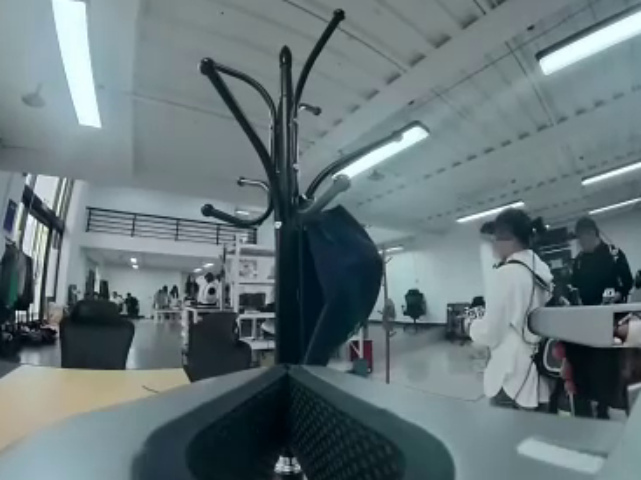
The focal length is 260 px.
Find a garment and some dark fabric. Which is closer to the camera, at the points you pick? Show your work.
Garment: pixel (514, 295), depth ≈ 97.9 cm
Dark fabric: pixel (343, 264), depth ≈ 33.2 cm
Depths: 33.2 < 97.9
Answer: dark fabric
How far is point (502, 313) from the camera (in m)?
1.00
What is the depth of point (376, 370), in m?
3.49
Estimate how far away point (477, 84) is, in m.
1.68
